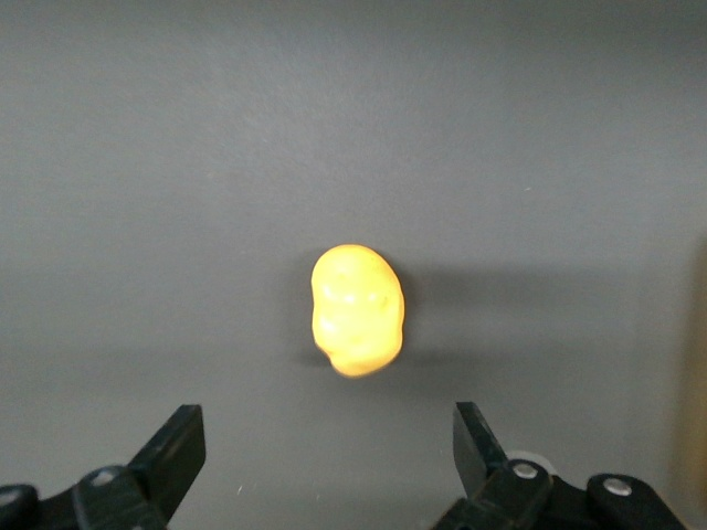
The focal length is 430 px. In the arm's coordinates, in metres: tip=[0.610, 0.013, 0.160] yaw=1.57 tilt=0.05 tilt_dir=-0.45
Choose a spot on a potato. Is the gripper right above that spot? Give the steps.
Potato: pixel (356, 310)
Going straight down, the gripper lands at: (345, 340)
Gap right in the picture ≈ 0.007 m
Gap up in the picture ≈ 0.020 m
Picture right, in the arm's axes = (cos(yaw), sin(yaw)) = (cos(1.57), sin(1.57)) = (0.001, 1.000)
Picture up, in the arm's axes = (-sin(yaw), cos(yaw)) = (-1.000, 0.001)
Move = gap right · picture right + gap up · picture up = 0.007 · (0.001, 1.000) + 0.020 · (-1.000, 0.001) = (-0.020, 0.007) m
Goal = tip + move = (0.610, 0.013) + (-0.020, 0.007) = (0.590, 0.020) m
Length of the move = √((-0.020)² + 0.007²) = 0.021 m
Lined up (within 0.02 m)? 0.021 ≥ 0.02, so no
